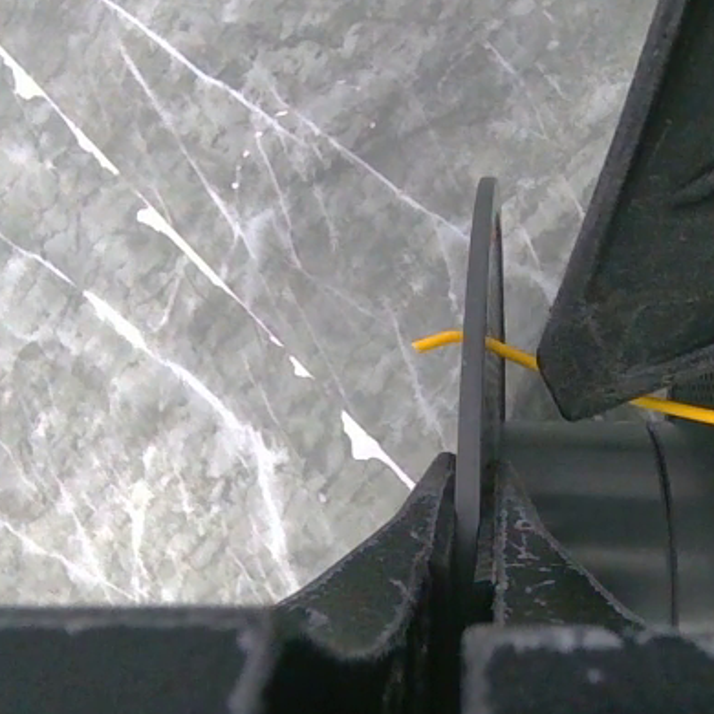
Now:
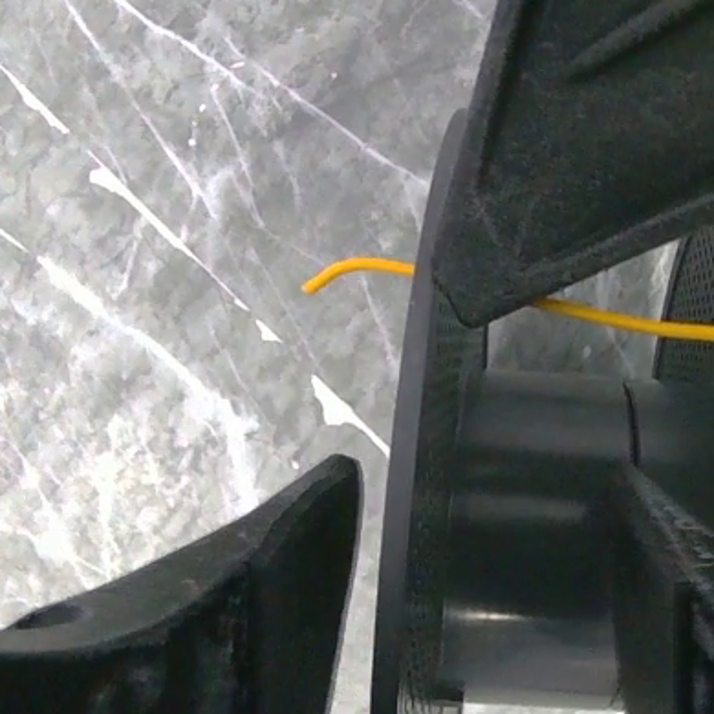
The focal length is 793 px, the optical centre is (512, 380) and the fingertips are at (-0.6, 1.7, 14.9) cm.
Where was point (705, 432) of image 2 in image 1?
out of view
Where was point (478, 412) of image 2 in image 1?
[513, 461]
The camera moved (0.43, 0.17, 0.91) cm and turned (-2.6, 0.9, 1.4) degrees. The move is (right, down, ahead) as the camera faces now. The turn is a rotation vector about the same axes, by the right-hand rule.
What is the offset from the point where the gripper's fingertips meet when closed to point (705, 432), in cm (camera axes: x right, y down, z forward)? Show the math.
Same point in image 1: out of view, so can't triangulate
Depth ≈ 17.7 cm
Right of the camera = (x - centre x) · depth / focal length = (705 - 512) · 17.7 / 793 = 4.3 cm
Down from the camera = (y - centre y) · depth / focal length = (432 - 380) · 17.7 / 793 = 1.2 cm
From the fingertips = (right, down, depth) - fingertips = (4.3, 1.2, 17.7) - (-0.6, 1.7, 14.9) = (4.9, -0.5, 2.8) cm
Between the fingers? no
